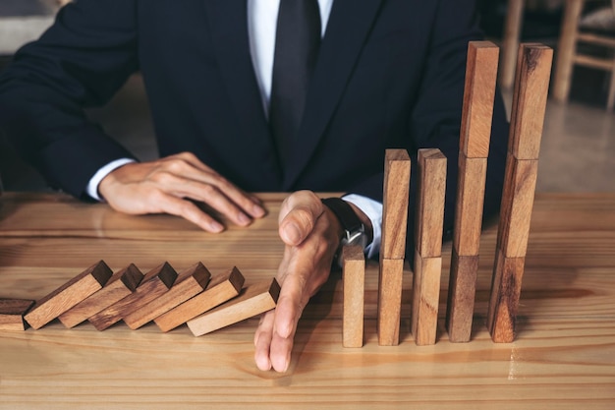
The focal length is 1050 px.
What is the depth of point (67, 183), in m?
1.016
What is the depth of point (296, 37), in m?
1.130
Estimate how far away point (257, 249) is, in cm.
89.4
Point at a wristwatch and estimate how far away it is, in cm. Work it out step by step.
Location: (347, 224)
Edges: (337, 198), (363, 249)
Size in pixels = √((363 − 337)² + (249 − 198)²) = 57 px
True size ≈ 4.8 cm
Distance = focal length × true size / size in pixels = 1050 × 4.8 / 57 = 88.4 cm
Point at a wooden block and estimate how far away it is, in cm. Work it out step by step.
Location: (478, 98)
Edges: (474, 157), (483, 41)
Size in pixels = √((483 − 474)² + (157 − 41)²) = 116 px
True size ≈ 7.6 cm
Distance = focal length × true size / size in pixels = 1050 × 7.6 / 116 = 68.8 cm
